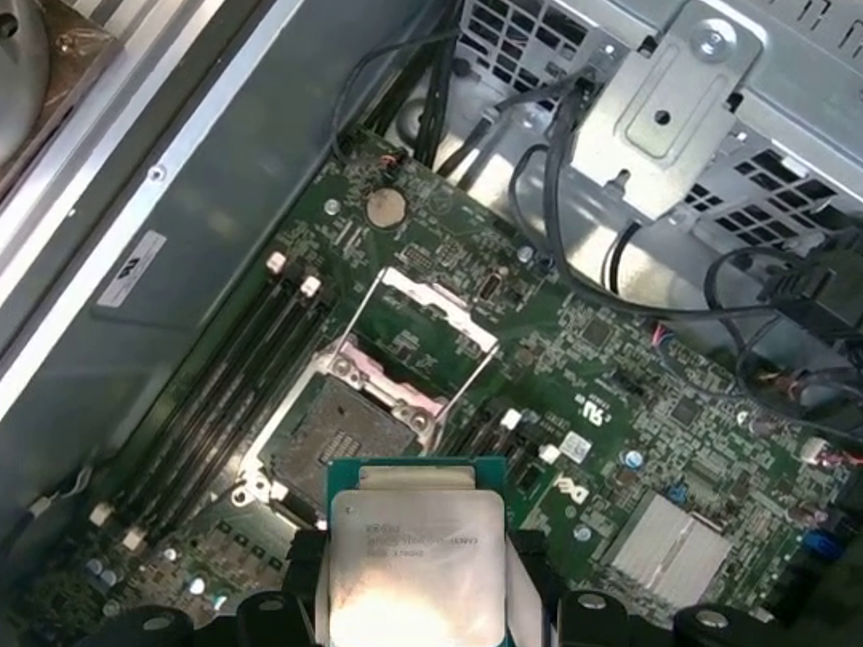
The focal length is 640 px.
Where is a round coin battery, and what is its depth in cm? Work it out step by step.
Pixel: (383, 207)
Edge pixels: (365, 208), (407, 208)
Size in the image = 407 - 365 = 42 px
Real size ~ 2.1 cm
Depth = focal length * real size / size in the image = 640 * 2.1 / 42 = 32.0 cm
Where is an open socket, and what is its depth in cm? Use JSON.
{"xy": [341, 434], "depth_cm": 31.5}
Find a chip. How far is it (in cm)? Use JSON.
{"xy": [415, 578], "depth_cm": 15.4}
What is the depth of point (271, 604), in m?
0.11
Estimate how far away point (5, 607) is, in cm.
28.6
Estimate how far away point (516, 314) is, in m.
0.32
